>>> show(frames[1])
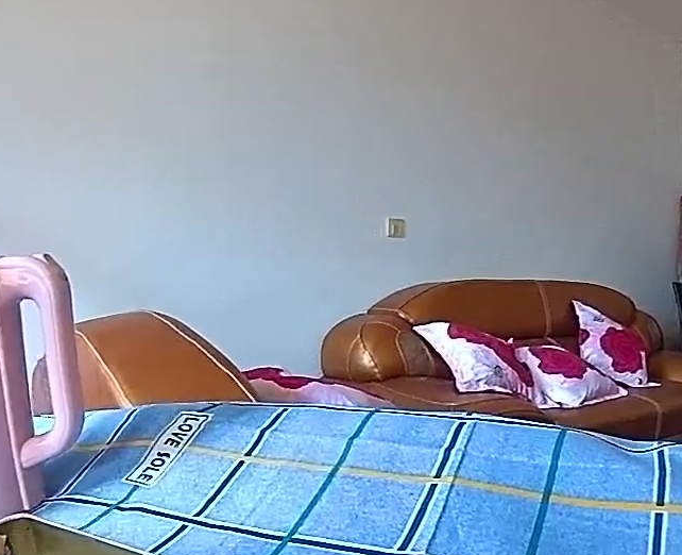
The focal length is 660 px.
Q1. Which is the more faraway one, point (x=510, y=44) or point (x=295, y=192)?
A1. point (x=510, y=44)

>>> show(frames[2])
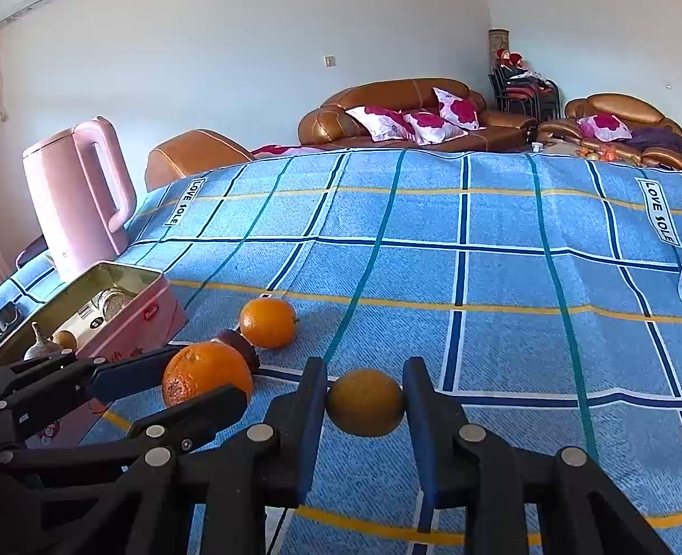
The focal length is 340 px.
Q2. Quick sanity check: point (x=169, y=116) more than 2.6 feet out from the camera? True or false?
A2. true

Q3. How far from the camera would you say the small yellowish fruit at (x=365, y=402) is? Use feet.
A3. 0.3

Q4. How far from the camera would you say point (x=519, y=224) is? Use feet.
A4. 1.0

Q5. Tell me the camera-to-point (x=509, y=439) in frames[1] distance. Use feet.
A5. 1.5

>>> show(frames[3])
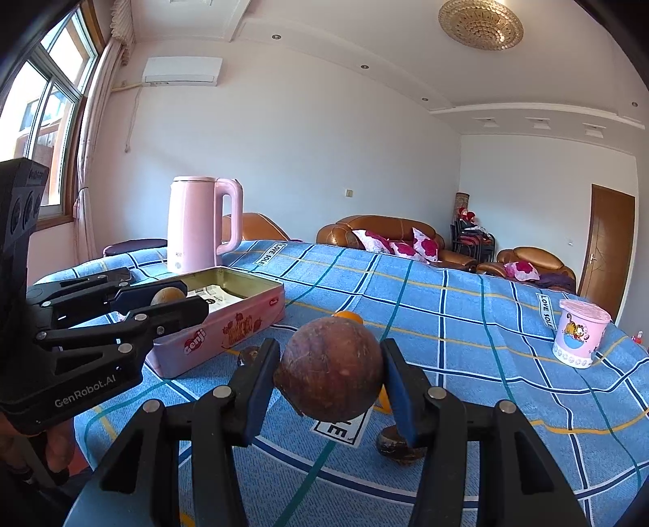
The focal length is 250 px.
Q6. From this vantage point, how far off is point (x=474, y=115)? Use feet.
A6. 9.2

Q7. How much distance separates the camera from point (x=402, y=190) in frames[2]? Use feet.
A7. 1.2

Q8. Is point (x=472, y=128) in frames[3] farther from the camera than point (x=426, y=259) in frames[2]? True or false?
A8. true

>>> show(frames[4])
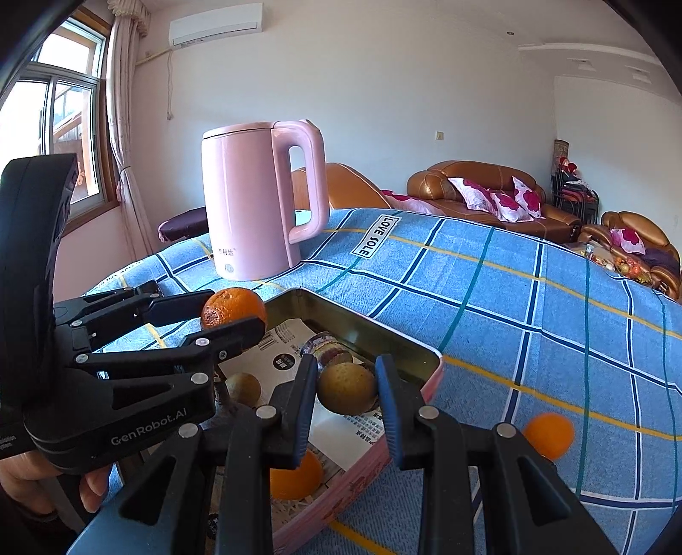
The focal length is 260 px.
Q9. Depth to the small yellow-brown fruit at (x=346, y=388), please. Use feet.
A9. 0.4

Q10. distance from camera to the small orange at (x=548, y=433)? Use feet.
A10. 0.4

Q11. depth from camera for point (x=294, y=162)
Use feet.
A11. 6.6

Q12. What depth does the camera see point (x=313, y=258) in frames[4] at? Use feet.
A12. 1.3

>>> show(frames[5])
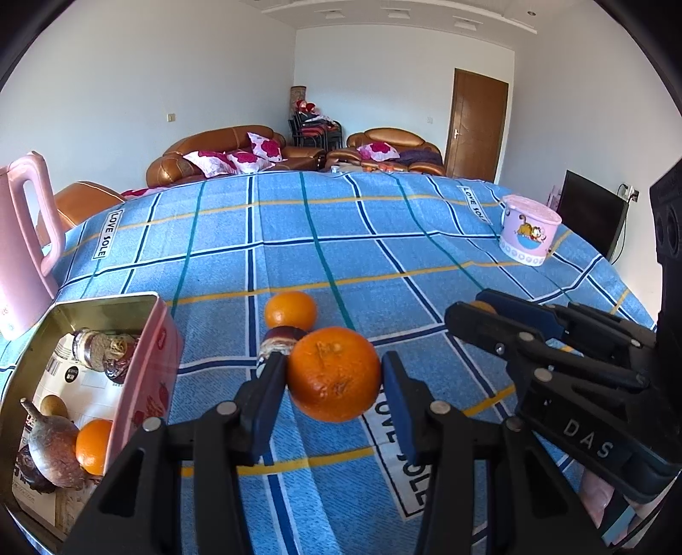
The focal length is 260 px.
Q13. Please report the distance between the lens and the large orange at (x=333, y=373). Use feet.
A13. 0.3

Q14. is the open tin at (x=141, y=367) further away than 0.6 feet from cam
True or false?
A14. false

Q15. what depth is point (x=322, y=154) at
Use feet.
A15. 10.3

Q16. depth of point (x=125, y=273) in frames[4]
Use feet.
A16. 1.1

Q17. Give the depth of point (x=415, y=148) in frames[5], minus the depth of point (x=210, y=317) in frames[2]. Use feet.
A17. 9.3

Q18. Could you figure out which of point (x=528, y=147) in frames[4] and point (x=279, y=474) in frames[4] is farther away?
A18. point (x=528, y=147) in frames[4]

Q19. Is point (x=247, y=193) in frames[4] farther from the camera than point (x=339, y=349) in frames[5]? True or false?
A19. true

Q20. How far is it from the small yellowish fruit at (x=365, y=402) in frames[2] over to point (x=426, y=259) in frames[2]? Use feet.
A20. 0.7

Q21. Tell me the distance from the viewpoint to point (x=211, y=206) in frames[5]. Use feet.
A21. 1.1

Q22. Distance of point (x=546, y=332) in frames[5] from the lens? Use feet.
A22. 0.3

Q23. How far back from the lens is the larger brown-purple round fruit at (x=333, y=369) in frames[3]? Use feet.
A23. 0.3

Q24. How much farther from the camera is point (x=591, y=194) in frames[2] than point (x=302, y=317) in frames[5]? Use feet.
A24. 0.3

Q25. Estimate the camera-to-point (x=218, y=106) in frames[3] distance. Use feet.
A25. 6.0

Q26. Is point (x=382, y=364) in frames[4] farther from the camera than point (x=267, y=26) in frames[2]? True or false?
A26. false

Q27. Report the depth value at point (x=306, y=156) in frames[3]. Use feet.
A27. 8.2

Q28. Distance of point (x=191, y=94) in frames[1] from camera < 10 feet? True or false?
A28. true

